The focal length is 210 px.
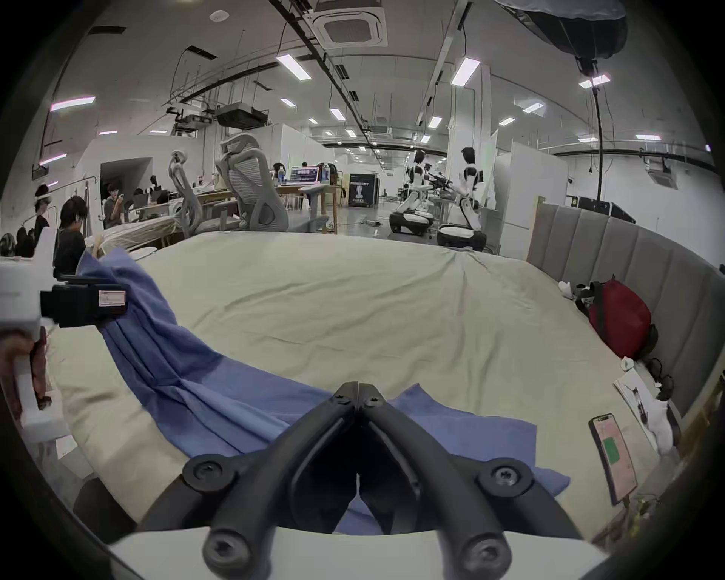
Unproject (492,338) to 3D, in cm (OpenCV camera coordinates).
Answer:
(25.5, 9.5, 36.7)

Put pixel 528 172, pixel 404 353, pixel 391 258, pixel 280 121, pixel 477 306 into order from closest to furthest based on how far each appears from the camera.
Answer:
pixel 404 353
pixel 477 306
pixel 391 258
pixel 528 172
pixel 280 121

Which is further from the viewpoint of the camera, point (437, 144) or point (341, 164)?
point (341, 164)

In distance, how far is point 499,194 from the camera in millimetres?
2732

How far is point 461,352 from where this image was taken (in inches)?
13.06

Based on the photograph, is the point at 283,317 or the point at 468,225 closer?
the point at 283,317

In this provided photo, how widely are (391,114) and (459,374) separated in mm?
8498

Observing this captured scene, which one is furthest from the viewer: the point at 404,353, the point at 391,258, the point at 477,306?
the point at 391,258

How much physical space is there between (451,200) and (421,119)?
5.118 meters

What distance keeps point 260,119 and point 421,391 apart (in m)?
8.106

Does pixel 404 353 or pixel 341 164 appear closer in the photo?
pixel 404 353

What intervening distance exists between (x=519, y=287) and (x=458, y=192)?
2.421m

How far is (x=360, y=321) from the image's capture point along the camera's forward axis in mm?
398

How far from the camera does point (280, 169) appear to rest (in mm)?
1965

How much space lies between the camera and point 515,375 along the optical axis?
277 millimetres

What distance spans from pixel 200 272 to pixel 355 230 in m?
3.575

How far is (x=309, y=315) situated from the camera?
0.403 metres

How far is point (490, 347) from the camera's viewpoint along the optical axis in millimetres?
342

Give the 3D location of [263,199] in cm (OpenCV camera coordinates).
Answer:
(-57.2, -52.6, 109.2)

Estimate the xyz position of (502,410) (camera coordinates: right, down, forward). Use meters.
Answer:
(0.190, 0.163, 0.222)

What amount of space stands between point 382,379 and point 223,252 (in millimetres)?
804

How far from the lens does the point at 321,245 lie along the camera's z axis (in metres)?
0.877

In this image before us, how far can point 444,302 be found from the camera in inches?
19.31
